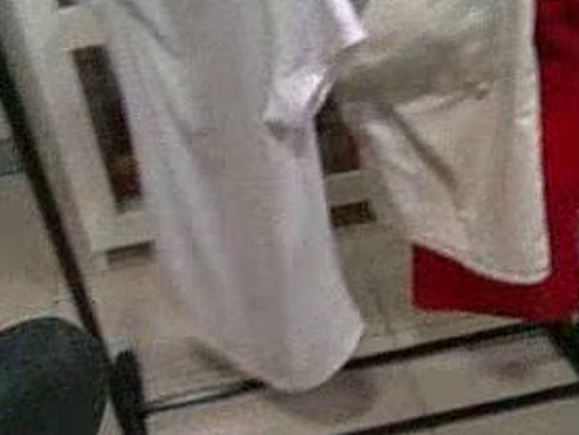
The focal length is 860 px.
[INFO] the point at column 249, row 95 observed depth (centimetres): 78
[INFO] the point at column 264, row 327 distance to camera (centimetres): 96
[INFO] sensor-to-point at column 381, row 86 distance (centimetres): 81
